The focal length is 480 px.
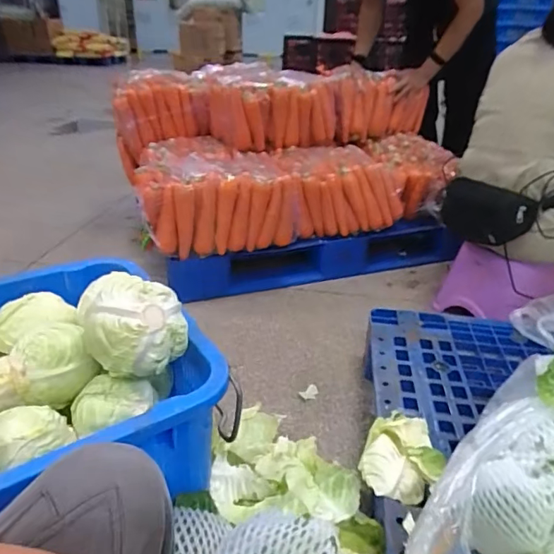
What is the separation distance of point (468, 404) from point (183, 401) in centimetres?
60.9

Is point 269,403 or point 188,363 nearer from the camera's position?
point 188,363

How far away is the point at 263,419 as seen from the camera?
102.0 centimetres

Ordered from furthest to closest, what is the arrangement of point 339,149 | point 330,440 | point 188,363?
point 339,149 > point 330,440 > point 188,363

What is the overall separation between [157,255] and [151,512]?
1149 millimetres

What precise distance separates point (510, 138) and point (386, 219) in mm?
471

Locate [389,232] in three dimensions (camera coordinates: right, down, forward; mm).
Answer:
(402, -159, 1693)

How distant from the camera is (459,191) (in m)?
1.353

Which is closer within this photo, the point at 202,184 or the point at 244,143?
the point at 202,184

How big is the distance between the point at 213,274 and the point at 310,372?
0.470 m

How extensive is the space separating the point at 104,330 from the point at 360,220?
1.116 meters

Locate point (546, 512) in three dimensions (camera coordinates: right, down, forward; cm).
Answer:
(30.3, 26.4, 53.6)

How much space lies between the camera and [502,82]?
124.0 cm

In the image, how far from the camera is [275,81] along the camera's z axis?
170.2 centimetres

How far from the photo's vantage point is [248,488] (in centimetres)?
79.8

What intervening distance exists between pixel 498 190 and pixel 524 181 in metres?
0.077

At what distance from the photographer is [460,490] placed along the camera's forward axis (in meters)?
0.546

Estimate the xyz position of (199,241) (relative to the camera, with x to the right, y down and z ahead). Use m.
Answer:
(-0.233, -0.106, 1.426)

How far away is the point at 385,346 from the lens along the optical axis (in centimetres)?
106.7

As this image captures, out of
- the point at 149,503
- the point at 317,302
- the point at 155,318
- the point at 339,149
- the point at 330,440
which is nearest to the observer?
the point at 149,503

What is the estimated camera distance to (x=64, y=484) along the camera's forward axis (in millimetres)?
349

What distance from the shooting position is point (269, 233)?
1.457 m

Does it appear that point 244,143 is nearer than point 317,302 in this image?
No
